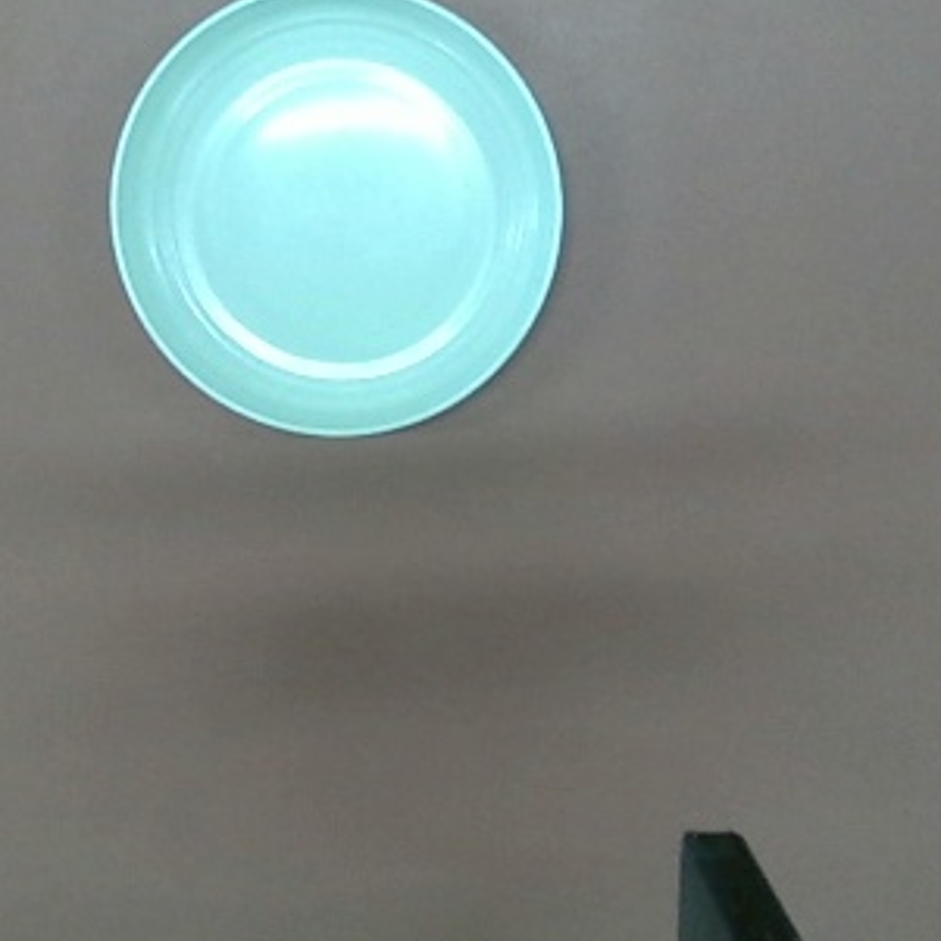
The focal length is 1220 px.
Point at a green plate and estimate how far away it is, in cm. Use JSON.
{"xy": [336, 192], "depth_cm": 54.9}
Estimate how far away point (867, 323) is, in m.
0.553
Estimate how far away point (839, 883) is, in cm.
59.6
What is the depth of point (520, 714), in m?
0.589
